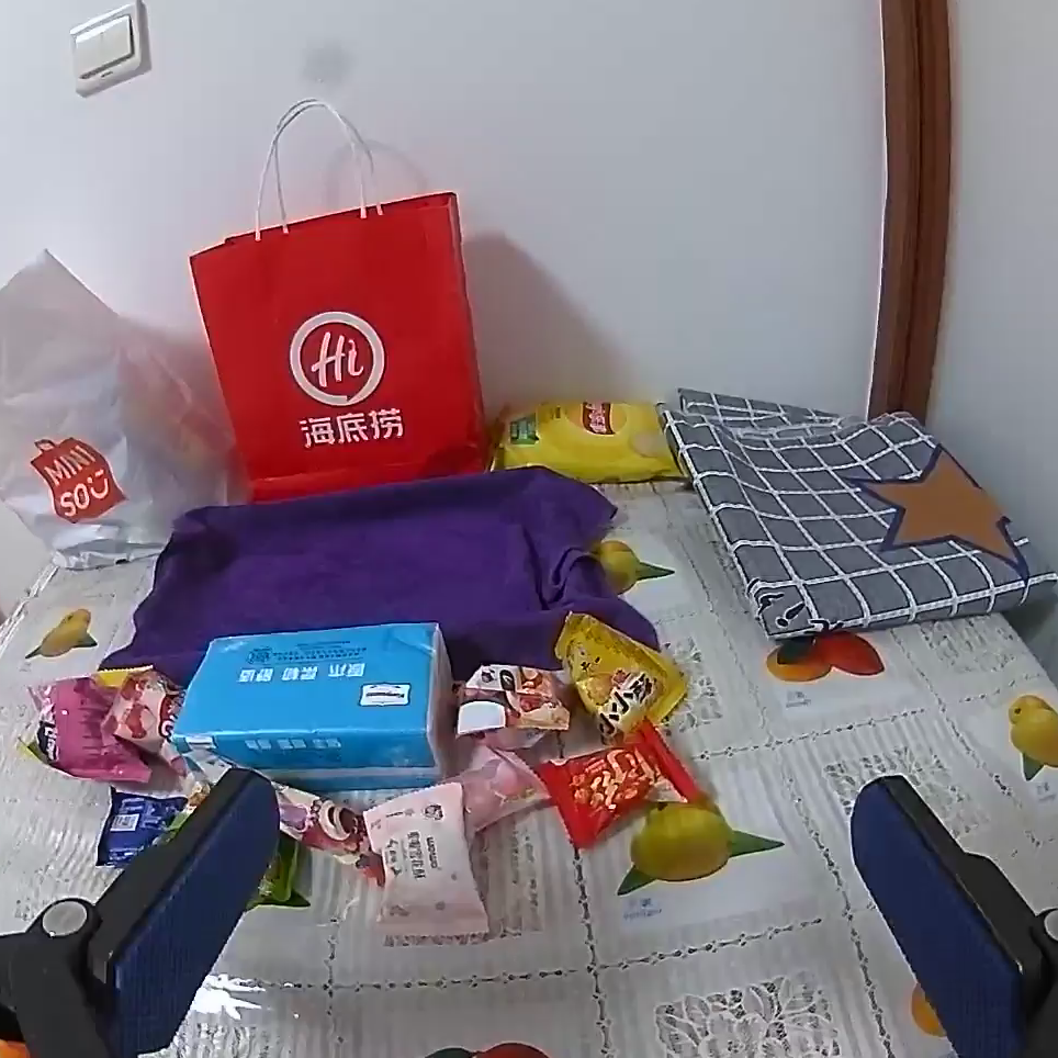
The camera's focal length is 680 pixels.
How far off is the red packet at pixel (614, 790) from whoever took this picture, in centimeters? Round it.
34 cm.

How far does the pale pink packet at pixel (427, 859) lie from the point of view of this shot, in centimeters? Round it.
Roughly 30 cm from the viewpoint.

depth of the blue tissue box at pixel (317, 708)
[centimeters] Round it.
Roughly 34 cm from the viewpoint.

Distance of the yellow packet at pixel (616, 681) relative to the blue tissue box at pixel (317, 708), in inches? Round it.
approx 7 in

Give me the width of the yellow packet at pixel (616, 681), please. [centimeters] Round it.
5 cm wide.

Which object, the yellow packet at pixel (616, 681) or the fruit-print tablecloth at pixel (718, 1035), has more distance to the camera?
It would be the yellow packet.

